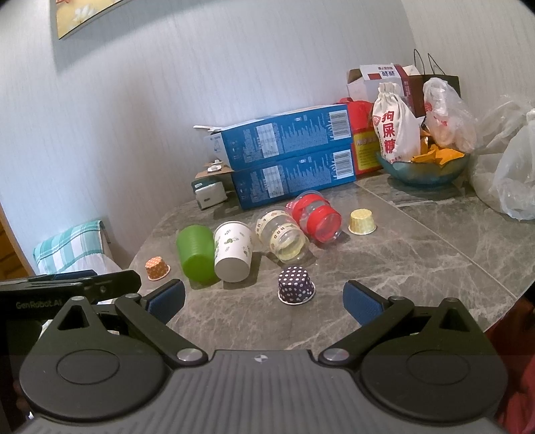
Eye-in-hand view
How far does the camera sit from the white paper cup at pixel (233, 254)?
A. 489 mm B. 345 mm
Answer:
B
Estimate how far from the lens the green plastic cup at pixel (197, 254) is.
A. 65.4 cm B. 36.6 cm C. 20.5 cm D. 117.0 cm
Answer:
B
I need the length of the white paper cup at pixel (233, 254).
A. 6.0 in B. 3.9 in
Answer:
B
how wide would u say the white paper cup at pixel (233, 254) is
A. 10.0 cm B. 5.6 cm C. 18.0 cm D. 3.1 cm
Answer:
B
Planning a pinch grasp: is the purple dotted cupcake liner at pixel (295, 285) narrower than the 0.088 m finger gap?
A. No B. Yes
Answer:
B
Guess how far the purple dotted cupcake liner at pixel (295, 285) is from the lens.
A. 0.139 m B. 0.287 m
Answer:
B
